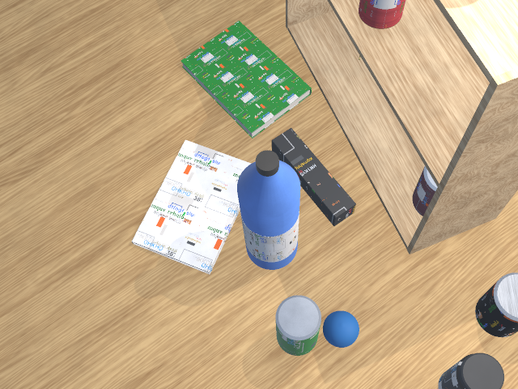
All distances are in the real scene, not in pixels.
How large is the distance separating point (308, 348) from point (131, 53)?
26.66 inches

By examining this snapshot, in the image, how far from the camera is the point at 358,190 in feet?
3.755

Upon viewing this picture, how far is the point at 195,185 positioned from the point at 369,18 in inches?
16.28

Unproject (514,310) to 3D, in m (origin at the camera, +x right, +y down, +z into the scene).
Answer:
(0.368, 0.167, 0.936)

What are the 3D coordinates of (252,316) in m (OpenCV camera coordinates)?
(-0.010, 0.199, 1.058)

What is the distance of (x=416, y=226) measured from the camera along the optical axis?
1102mm

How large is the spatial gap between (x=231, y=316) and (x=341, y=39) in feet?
1.912

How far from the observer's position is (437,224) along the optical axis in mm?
999

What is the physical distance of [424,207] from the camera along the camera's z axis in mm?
1075

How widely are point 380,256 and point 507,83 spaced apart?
0.500m

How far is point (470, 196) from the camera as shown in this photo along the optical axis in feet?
3.072

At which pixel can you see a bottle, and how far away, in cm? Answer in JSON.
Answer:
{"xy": [269, 211], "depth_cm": 87.3}

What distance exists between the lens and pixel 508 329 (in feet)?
3.206

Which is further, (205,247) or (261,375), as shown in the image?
(205,247)

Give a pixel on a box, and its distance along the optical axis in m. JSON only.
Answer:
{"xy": [314, 177], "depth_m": 1.113}

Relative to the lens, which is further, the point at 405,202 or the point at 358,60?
the point at 358,60

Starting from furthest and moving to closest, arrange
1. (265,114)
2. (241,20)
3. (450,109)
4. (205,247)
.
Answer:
(241,20)
(265,114)
(205,247)
(450,109)

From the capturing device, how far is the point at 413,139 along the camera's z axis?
894 mm

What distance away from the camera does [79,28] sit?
1318mm
